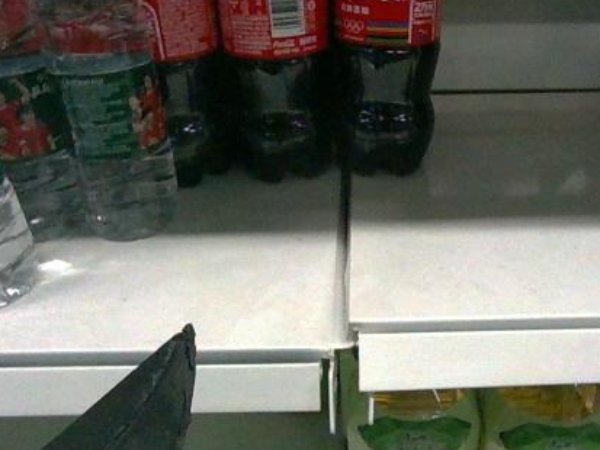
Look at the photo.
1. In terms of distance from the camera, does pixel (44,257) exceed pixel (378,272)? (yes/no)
Yes
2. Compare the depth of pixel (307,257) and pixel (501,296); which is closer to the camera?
When pixel (307,257) and pixel (501,296) are compared by distance to the camera, the closer is pixel (501,296).
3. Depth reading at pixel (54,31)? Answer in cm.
The camera is separated from pixel (54,31) by 34.0 centimetres.
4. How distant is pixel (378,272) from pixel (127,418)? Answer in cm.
Measured point to point, pixel (127,418) and pixel (378,272) are 26.6 centimetres apart.
